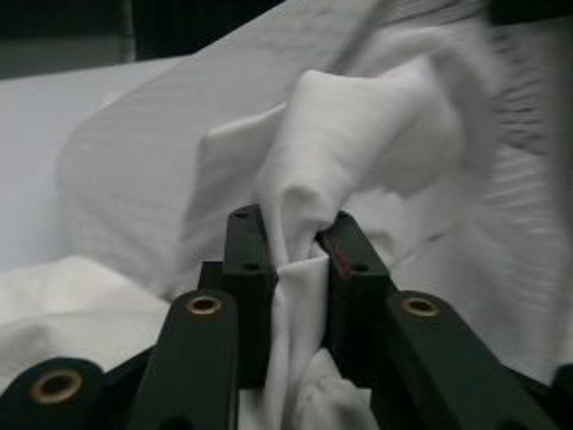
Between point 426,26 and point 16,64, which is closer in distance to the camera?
point 426,26

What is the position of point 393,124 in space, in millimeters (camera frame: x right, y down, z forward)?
(27, -23, 109)

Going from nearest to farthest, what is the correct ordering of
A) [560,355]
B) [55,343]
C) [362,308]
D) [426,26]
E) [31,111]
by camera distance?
[362,308] < [55,343] < [426,26] < [560,355] < [31,111]

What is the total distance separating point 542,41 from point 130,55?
65.53 inches

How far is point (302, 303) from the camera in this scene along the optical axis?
8.5 cm

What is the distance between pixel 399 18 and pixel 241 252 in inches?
3.99

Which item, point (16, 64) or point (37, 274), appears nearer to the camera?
point (37, 274)

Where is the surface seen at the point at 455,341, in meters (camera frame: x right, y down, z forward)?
(0.025, 0.019, 0.065)

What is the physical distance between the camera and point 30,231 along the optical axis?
0.209 meters

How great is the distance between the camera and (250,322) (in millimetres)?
78

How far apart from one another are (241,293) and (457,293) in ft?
0.564

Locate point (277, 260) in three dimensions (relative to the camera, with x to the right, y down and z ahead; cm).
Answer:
(-0.2, 1.0, 8.9)

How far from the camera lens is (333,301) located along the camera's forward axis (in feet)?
0.278

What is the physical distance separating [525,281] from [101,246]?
8.39 inches

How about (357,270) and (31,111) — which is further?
(31,111)

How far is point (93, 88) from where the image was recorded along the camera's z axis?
38.0 cm

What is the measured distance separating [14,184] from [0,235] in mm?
49

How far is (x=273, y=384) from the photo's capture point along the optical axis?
0.080 metres

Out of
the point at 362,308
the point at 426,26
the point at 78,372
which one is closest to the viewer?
the point at 78,372

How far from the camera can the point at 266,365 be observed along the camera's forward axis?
0.265 feet

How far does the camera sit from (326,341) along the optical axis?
0.088 m

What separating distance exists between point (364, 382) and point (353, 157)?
0.162ft

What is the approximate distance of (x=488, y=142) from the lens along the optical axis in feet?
0.490
